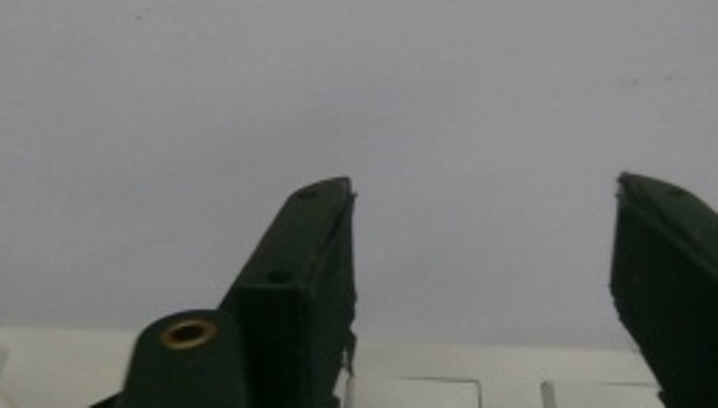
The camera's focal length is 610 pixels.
Prompt: Can you tell me whether pixel (108, 392) or pixel (556, 71) is closer to the camera?
Response: Pixel (108, 392)

Prompt: is the camera less than 30 centimetres away from pixel (305, 150)
Yes or no?
Response: Yes

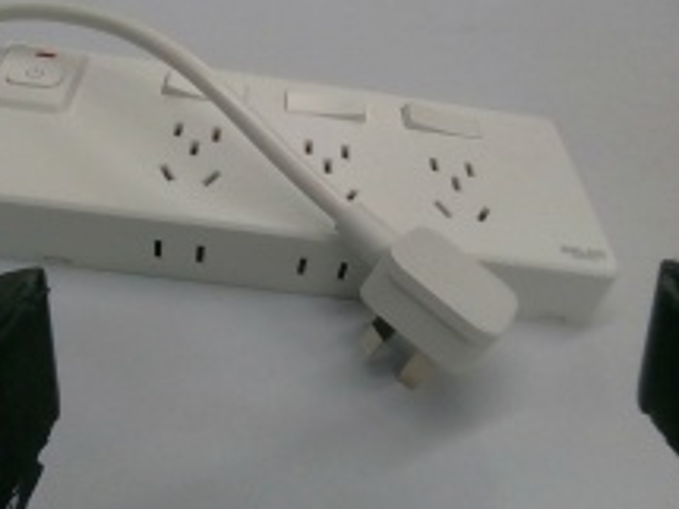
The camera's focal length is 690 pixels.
Prompt: Can you tell me whether pixel (579, 289) or pixel (528, 17) is closer to the camera?
Response: Pixel (579, 289)

Prompt: is the camera less than 12 centimetres away from pixel (617, 507)
Yes or no?
Response: No

